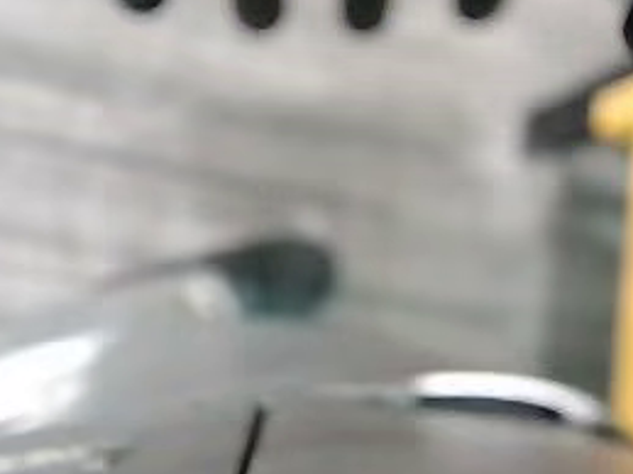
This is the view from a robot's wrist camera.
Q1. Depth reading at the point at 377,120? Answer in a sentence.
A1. In camera coordinates, the point at 377,120 has a depth of 577 mm.

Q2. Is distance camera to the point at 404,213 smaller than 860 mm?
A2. Yes

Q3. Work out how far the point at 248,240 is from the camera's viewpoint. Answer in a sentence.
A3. The camera is separated from the point at 248,240 by 540 mm.

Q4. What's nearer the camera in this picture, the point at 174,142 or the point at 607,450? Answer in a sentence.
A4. The nearer to the camera, of the point at 174,142 and the point at 607,450, is the point at 607,450.

